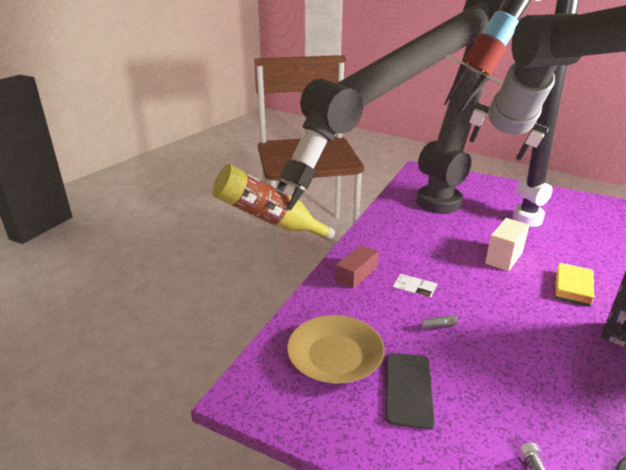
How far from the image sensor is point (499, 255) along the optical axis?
117.8cm

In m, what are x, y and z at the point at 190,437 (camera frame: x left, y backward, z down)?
(0.378, -1.577, 0.625)

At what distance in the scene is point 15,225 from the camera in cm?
248.9

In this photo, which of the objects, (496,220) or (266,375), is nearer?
(266,375)

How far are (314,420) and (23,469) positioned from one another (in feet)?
3.728

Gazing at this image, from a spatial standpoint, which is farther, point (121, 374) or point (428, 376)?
point (121, 374)

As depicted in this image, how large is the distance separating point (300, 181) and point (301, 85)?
1.416 m

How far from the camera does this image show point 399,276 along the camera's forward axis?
1.165 metres

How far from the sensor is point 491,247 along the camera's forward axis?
118.2 cm

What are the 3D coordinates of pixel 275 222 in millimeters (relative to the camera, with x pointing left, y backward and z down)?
(83, -1119, -28)

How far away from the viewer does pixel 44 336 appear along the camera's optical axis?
196.9 cm

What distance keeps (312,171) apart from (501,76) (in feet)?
8.624

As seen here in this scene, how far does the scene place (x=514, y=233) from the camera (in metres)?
1.176

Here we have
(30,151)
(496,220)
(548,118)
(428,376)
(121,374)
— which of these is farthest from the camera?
(30,151)

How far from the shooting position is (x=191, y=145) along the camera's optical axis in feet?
12.211

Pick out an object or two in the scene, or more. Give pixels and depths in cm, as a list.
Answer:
- battery [439, 322]: 100.2 cm
- sponge [574, 284]: 109.3 cm

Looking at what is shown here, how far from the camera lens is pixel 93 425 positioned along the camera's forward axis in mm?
1614

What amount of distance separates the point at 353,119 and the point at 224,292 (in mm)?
1287
